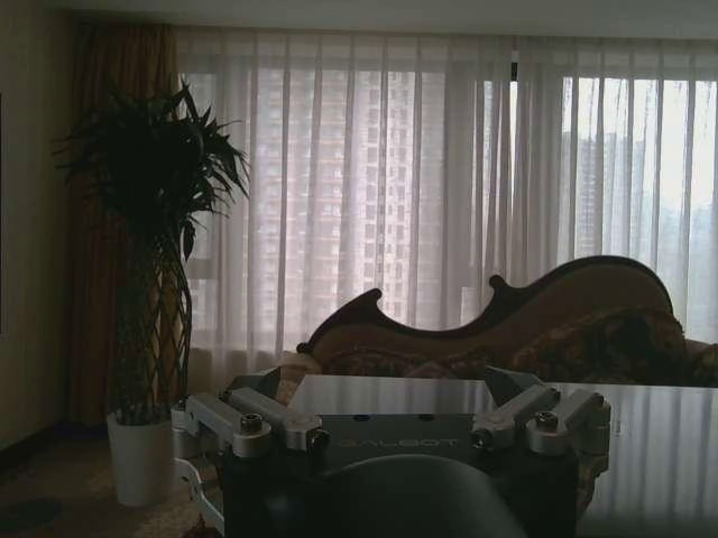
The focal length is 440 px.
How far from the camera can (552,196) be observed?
8.452ft

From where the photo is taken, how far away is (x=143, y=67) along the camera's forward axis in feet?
7.88

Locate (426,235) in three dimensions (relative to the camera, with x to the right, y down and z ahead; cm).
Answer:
(38.8, -22.3, 256.0)

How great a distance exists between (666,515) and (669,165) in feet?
9.35

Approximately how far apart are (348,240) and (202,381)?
3.908 feet

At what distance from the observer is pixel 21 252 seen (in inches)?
83.22

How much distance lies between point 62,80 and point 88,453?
6.369ft

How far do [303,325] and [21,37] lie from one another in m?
1.95

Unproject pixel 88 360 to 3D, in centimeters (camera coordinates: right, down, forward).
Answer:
(-146.8, 46.5, 237.8)

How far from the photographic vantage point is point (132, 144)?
1720mm

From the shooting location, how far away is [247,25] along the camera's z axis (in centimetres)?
240.6

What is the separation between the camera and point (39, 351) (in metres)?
2.25

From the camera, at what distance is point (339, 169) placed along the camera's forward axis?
255.3cm

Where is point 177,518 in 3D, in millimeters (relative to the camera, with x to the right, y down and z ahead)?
(-701, 943, 1694)

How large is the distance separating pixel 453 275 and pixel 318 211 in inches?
34.13

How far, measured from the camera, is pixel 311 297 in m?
2.56

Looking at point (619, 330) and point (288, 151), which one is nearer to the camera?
point (619, 330)

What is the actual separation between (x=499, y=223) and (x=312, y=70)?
140.2 centimetres

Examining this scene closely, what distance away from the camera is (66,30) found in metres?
2.33

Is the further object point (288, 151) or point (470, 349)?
point (288, 151)

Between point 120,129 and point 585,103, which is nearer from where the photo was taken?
point 120,129
